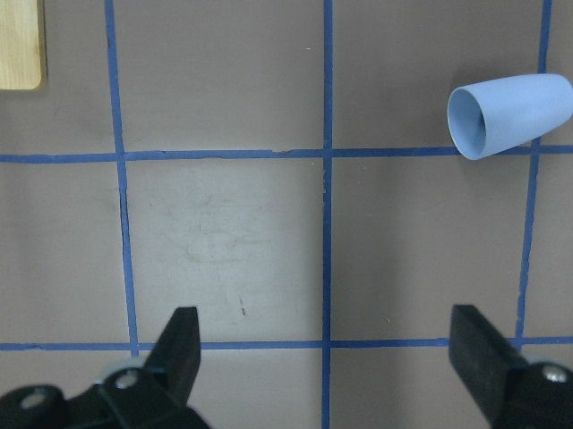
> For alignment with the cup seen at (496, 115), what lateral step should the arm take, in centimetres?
17.8 right
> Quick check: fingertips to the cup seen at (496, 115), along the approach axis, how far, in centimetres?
27.0
